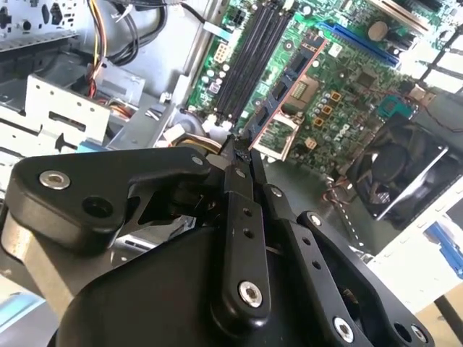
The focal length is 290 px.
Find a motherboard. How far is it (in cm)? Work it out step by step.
Location: (312, 101)
Endpoints: (194, 87), (420, 87)
Size in pixels = 420 - 194 = 226 px
True size ≈ 26.7 cm
Distance from the camera = focal length * true size / size in pixels = 290 * 26.7 / 226 = 34.3 cm
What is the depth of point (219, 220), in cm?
9.4
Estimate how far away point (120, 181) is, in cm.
8.1
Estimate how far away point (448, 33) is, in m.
0.319
